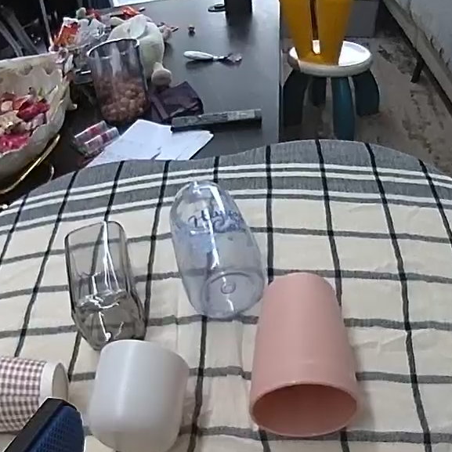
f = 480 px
If the arm swaps the places of the pink cup at pixel x=295, y=406 and the white cup at pixel x=139, y=385, which way does the pink cup at pixel x=295, y=406 travel in the image, left or right?
Answer: left
Which way should the pink cup at pixel x=295, y=406 slide to reach the farther side edge of the photo, right or left?
Answer: left
With the camera turning leftward, would whatever is at the centre of the current view leave the shot earlier or later than the white cup at pixel x=139, y=385?
Answer: earlier
